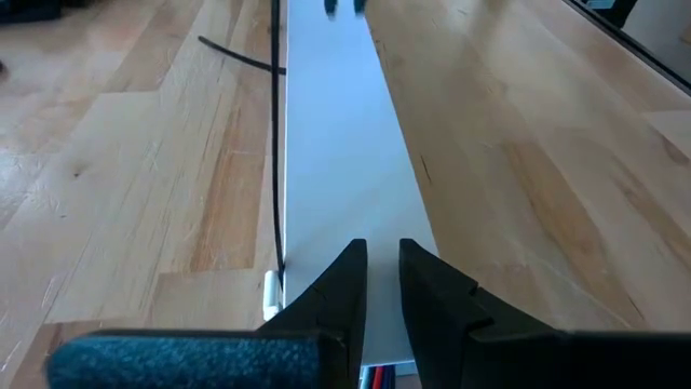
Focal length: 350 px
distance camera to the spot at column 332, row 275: 80 mm
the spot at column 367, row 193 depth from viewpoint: 128 mm
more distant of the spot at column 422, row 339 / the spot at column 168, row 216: The spot at column 168, row 216
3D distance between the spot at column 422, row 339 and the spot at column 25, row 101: 272 mm
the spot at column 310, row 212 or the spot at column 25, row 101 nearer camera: The spot at column 310, row 212
